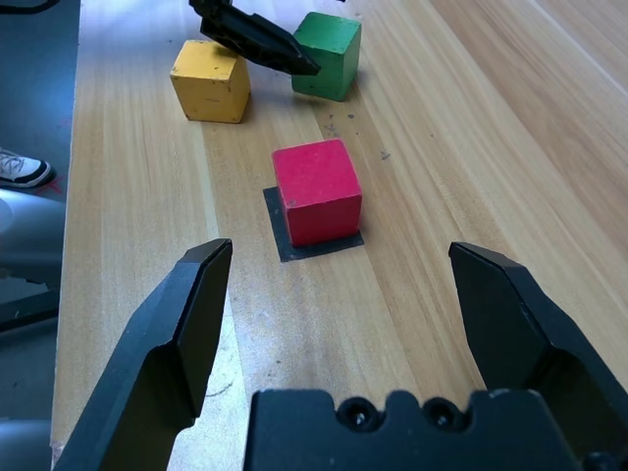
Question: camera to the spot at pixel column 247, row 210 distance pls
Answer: 9.3 inches

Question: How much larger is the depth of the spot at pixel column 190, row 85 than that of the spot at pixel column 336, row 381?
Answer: 2.6 inches

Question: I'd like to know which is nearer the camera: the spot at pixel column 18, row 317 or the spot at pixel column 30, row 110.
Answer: The spot at pixel column 18, row 317

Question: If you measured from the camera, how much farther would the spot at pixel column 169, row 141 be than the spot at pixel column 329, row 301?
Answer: 2.5 inches

